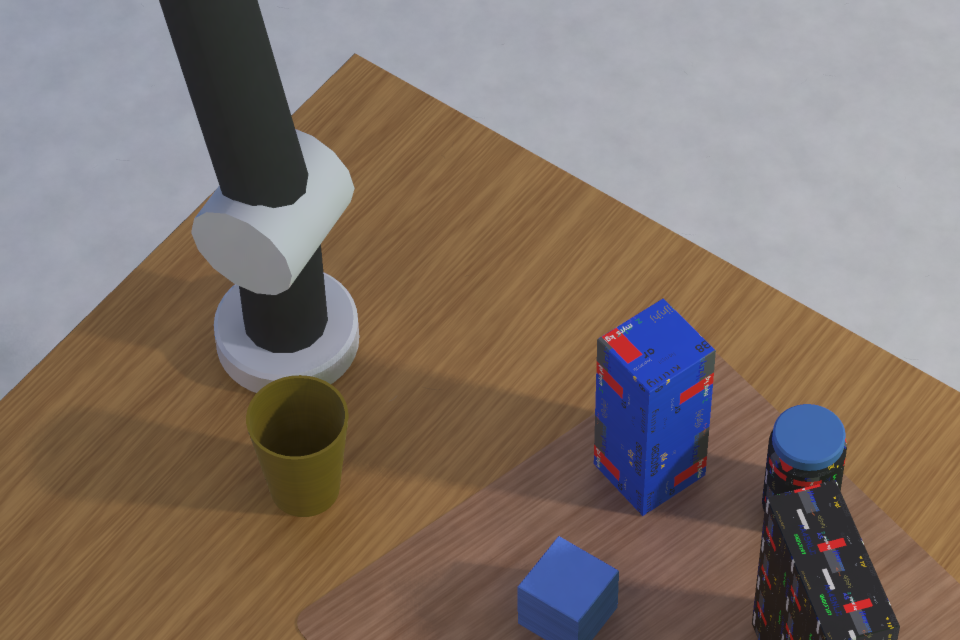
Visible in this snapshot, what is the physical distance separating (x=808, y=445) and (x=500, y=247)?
16.90 inches

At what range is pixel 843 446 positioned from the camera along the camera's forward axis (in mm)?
2582

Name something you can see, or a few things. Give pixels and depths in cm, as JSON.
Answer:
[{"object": "cup", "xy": [299, 442], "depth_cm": 269.8}, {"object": "cube", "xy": [567, 594], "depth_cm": 255.4}]

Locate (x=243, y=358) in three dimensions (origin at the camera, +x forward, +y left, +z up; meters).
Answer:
(2.746, 0.219, -0.036)

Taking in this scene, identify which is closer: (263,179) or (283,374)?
(263,179)

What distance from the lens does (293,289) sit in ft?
8.779

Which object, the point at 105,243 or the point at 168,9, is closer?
the point at 168,9

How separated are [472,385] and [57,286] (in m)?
1.057

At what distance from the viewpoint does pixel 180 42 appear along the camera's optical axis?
2446mm

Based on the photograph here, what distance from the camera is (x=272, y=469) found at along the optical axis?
8.578 feet

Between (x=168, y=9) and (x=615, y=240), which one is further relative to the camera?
(x=615, y=240)

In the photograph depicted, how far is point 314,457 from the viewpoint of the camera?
8.489 feet

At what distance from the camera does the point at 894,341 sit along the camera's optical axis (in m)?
3.615

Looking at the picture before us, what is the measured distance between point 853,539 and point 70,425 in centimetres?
76.1

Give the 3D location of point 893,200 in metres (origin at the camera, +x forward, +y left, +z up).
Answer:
(3.746, -0.521, 0.151)

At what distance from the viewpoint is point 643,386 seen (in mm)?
2525

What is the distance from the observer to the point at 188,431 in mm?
2741

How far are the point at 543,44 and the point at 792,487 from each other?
142.1 cm
